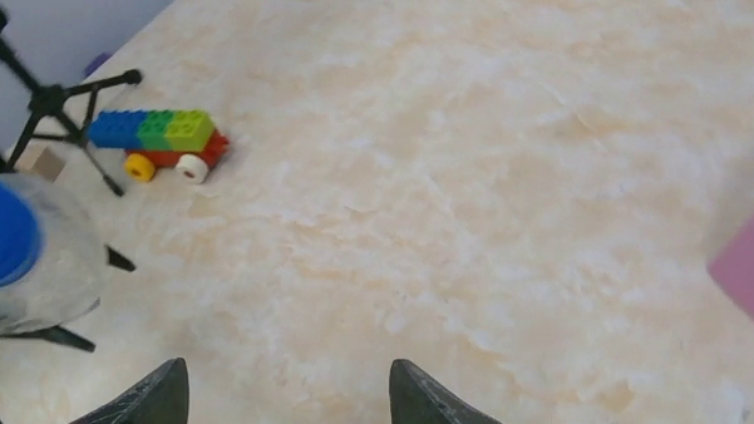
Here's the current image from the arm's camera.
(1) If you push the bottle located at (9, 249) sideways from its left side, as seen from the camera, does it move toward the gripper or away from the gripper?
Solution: toward the gripper
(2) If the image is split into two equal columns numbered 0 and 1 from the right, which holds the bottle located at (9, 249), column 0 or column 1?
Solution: column 1
